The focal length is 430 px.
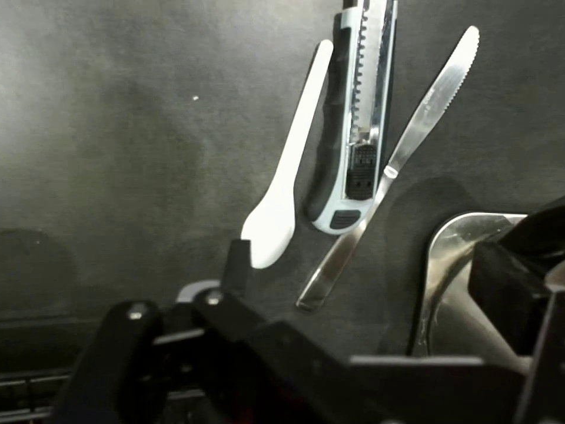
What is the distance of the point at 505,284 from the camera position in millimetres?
139

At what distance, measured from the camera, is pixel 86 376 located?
8.6cm

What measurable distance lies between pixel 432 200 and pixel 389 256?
50 millimetres

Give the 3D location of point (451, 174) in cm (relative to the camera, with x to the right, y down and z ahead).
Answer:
(11.9, -2.7, 30.3)

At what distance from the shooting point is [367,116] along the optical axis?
255 mm

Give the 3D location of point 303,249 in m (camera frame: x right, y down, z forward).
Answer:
(0.015, 0.026, 0.296)

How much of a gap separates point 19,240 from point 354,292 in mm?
220

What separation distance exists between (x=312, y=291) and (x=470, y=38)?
19.8cm

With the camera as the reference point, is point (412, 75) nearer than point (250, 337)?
No

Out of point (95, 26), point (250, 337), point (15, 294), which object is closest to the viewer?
point (250, 337)

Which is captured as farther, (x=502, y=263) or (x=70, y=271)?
(x=70, y=271)

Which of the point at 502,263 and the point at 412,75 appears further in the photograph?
the point at 412,75

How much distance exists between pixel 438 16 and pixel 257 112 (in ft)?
0.420

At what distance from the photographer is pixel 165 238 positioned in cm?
27.4

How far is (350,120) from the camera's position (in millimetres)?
254

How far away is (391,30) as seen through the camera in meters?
0.249

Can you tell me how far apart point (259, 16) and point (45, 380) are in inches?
9.20

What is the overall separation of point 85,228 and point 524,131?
0.301 metres

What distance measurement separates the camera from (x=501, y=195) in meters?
0.317

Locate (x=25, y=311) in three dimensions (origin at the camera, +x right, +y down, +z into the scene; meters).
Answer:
(-0.160, 0.062, 0.269)

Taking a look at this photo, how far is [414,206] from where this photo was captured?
30.5cm

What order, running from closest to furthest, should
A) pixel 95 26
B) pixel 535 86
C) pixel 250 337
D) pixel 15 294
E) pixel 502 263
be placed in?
pixel 250 337 < pixel 502 263 < pixel 95 26 < pixel 15 294 < pixel 535 86

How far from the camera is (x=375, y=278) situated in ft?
1.036
